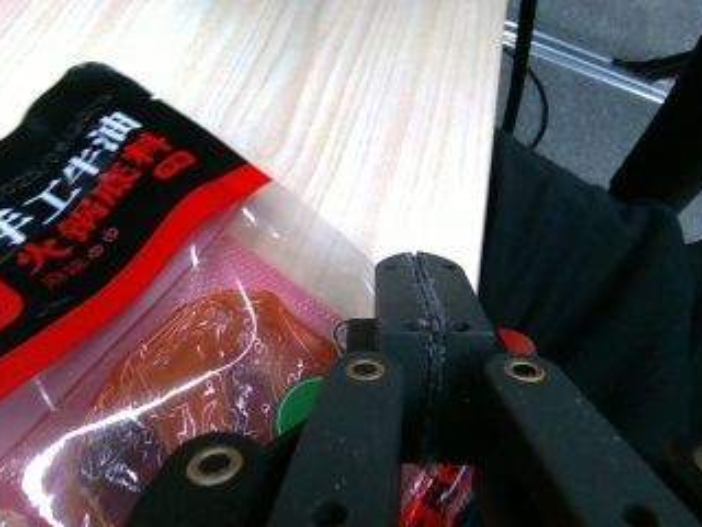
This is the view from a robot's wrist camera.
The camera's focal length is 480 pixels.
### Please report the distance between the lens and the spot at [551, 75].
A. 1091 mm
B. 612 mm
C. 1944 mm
A. 1091 mm

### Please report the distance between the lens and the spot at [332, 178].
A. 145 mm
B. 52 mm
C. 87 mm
A. 145 mm

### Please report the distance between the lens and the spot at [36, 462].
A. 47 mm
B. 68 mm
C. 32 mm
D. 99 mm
D. 99 mm

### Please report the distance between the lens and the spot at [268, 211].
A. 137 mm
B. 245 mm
A. 137 mm

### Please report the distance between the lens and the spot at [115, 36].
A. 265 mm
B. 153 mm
B. 153 mm

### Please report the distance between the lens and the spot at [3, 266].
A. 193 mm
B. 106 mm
B. 106 mm

